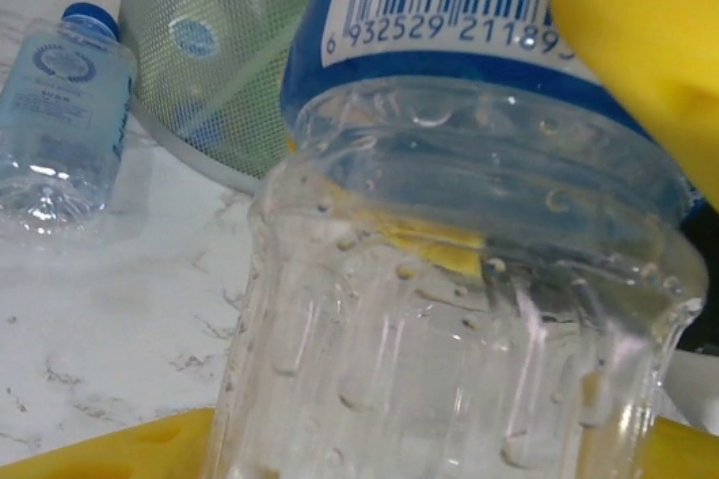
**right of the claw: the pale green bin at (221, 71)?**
no

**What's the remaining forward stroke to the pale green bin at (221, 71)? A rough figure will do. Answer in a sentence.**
The along-axis distance from the fingertips to the pale green bin at (221, 71) works out to 26 cm.

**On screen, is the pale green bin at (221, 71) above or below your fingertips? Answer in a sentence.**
The pale green bin at (221, 71) appears above the fingertips in the picture.

